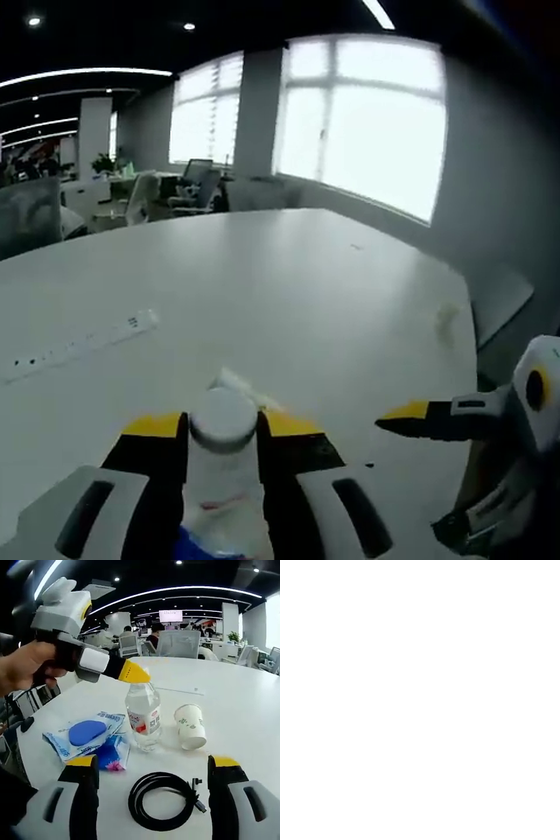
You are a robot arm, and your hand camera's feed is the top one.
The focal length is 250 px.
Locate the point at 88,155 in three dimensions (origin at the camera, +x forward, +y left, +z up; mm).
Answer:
(3446, 3688, 2655)

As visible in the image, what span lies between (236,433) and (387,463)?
0.268 m

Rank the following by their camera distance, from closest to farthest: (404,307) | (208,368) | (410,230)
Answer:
(208,368), (404,307), (410,230)

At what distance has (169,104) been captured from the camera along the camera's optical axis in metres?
3.223

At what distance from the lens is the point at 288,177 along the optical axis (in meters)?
2.389

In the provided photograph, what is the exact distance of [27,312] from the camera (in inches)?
12.15

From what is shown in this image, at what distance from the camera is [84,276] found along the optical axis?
1.484ft

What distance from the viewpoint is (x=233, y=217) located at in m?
0.922

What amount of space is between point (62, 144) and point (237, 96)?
424.6cm

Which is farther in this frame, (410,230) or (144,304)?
(410,230)

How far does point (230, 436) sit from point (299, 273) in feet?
1.728

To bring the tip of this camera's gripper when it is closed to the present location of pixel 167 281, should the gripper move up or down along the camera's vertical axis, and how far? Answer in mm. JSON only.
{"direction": "up", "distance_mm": 55}

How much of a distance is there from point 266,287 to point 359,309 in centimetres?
20.6

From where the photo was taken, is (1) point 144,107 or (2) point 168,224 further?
(1) point 144,107

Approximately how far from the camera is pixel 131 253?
1.902 feet

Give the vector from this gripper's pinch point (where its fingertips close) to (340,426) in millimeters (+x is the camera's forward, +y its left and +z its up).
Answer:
(153, -110, -126)

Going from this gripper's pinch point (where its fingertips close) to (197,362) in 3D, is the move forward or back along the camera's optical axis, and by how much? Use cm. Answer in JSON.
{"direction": "forward", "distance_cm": 20.6}

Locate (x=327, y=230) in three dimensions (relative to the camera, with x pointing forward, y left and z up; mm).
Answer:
(951, -189, 193)

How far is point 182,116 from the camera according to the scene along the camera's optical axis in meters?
3.177

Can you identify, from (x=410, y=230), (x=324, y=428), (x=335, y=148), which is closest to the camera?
(x=324, y=428)

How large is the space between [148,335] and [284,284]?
0.988ft

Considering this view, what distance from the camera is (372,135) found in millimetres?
1748

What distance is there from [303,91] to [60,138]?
5184 millimetres

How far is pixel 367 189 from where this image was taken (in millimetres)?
1968

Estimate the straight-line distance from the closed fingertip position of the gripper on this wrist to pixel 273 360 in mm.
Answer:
242

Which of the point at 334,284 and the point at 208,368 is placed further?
the point at 334,284

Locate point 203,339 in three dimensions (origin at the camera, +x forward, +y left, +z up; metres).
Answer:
(0.367, 0.118, -0.092)
